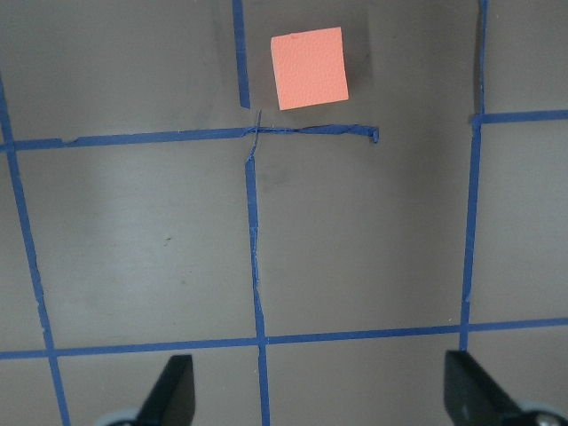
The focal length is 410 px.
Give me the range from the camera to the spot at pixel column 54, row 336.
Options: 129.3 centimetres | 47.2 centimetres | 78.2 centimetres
47.2 centimetres
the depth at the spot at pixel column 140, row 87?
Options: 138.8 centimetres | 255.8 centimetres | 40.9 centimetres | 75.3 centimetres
40.9 centimetres
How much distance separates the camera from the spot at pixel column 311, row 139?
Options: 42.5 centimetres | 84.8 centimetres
42.5 centimetres
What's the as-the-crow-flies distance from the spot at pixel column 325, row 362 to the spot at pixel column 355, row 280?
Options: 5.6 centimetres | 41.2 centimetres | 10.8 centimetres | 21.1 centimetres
10.8 centimetres
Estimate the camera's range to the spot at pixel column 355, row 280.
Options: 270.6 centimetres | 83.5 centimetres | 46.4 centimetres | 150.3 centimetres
46.4 centimetres
